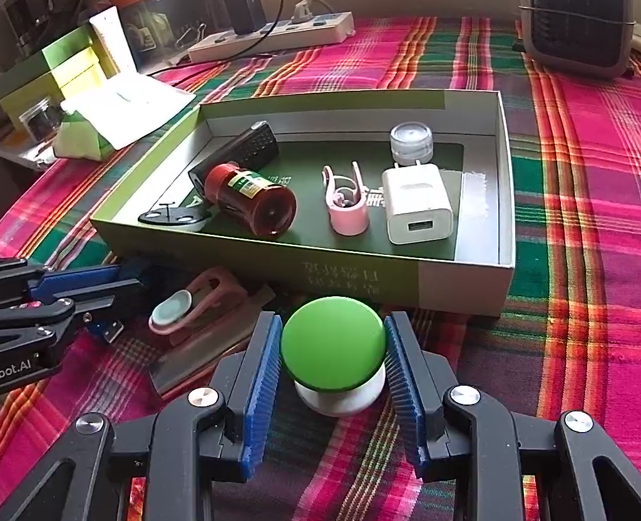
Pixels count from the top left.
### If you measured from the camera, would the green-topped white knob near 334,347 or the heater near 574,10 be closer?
green-topped white knob

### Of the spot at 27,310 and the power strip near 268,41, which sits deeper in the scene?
power strip near 268,41

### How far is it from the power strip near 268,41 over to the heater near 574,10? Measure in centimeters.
39.6

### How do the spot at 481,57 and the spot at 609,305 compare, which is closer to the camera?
spot at 609,305

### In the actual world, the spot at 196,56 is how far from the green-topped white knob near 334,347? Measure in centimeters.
56.8

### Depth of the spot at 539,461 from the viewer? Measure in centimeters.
6.6

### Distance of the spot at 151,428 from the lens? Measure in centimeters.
7.7

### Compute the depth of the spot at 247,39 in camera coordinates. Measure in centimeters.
47.8

